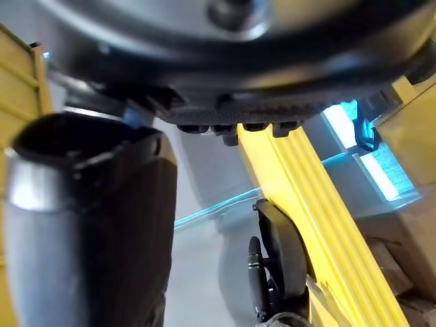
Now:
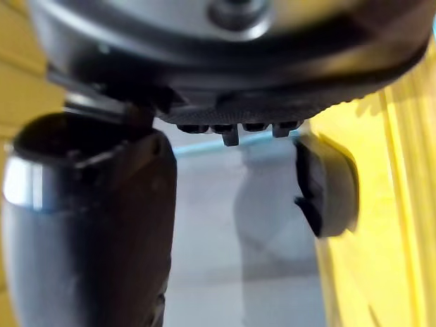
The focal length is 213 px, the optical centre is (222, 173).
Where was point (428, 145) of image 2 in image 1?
[321, 220]
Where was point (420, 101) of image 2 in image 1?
[307, 194]
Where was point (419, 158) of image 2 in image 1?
[319, 229]
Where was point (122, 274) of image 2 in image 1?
on the gripper
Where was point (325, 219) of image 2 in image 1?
[287, 279]
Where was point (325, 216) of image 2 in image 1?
[287, 277]
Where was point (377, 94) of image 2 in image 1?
[289, 186]
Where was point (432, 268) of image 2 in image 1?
[355, 305]
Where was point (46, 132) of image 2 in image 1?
on the gripper
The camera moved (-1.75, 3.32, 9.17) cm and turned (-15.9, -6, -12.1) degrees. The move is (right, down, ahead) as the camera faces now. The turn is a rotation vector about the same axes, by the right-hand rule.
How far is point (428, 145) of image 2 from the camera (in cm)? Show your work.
Match in image 1: (321, 220)
Lens distortion: small
With the camera's turn undone = (321, 220) rotated by (15.9, 6, 12.1) degrees = (339, 184)
Disparity in x = 339 − 428 = -89 px
Pixels from centre = 339 − 222 = 117 px
Depth = (focal length × move right − pixels from centre × move ahead) ÷ disparity = (213 × (-1.75) − 117 × 9.17) ÷ (-89) = (-372.75 − 1072.89) ÷ (-89) = -1445.64 ÷ (-89) = 16.2 cm
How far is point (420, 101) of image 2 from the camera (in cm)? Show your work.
Match in image 1: (307, 194)
Lens distortion: small
With the camera's turn undone = (307, 194) rotated by (15.9, 6, 12.1) degrees = (334, 155)
Disparity in x = 334 − 420 = -86 px
Pixels from centre = 334 − 222 = 112 px
Depth = (focal length × move right − pixels from centre × move ahead) ÷ disparity = (213 × (-1.75) − 112 × 9.17) ÷ (-86) = (-372.75 − 1027.04) ÷ (-86) = -1399.79 ÷ (-86) = 16.3 cm
